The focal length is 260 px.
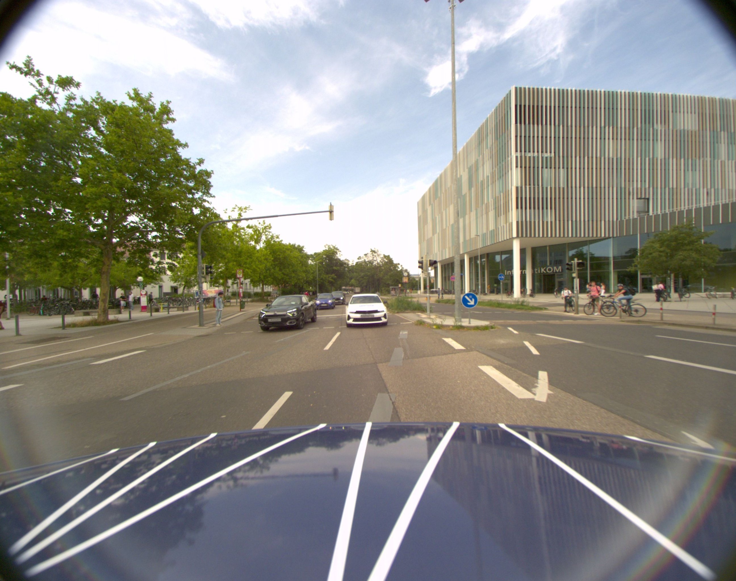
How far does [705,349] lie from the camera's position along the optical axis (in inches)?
259

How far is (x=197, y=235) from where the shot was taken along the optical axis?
637 inches

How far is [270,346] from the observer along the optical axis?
8346mm

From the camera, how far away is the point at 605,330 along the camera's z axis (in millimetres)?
9719

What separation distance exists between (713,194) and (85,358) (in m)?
66.5

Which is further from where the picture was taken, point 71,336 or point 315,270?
point 315,270

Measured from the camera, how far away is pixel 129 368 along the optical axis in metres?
6.42

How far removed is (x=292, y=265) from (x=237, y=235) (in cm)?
1017

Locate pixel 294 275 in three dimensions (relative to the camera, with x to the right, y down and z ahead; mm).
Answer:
(-11517, -2792, 39587)

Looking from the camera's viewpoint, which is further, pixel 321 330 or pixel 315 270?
pixel 315 270

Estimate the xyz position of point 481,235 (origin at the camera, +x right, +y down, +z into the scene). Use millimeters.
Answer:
(18477, -9461, 42502)

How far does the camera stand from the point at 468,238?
154ft

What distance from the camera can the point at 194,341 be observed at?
10.3m

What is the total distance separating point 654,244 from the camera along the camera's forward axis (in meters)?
19.6

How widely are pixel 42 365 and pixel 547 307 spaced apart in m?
25.4

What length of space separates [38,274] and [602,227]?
54236 millimetres

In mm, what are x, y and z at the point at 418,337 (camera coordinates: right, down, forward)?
(1647, 1473, 8730)

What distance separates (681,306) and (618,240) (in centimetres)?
2569

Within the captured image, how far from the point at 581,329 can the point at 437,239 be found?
55.0 metres

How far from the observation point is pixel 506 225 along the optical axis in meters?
36.1

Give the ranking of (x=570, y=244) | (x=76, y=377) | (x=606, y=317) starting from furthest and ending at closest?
1. (x=570, y=244)
2. (x=606, y=317)
3. (x=76, y=377)

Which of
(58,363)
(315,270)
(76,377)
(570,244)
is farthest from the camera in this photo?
(315,270)
